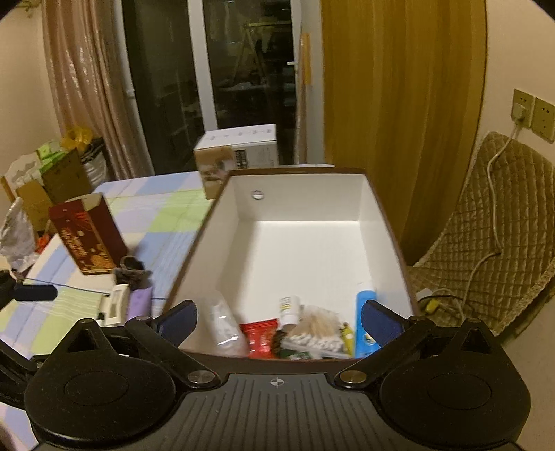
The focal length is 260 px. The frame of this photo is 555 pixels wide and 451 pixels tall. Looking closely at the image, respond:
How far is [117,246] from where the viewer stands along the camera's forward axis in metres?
0.442

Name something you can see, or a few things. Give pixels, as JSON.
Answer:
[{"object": "quilted chair", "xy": [503, 236]}]

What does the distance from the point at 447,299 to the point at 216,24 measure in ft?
6.282

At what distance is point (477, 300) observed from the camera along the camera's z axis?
53.0cm

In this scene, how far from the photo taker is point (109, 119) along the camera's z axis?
1.312 metres

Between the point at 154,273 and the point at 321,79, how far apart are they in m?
0.625

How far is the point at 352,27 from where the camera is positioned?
0.456 metres

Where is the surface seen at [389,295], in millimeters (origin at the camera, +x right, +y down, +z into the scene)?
(139, 69, 296)

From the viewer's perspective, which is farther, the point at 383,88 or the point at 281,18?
the point at 281,18

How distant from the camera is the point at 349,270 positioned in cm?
41.1

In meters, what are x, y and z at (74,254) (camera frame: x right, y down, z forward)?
(-0.400, 0.029, 0.399)

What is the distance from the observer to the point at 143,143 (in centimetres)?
168.5

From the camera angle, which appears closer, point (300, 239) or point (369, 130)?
point (300, 239)

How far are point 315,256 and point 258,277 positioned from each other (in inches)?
4.08

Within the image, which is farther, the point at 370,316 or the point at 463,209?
the point at 463,209

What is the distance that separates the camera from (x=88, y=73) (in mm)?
1080

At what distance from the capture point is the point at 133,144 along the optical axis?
1.554 m

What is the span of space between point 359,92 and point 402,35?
0.212 meters
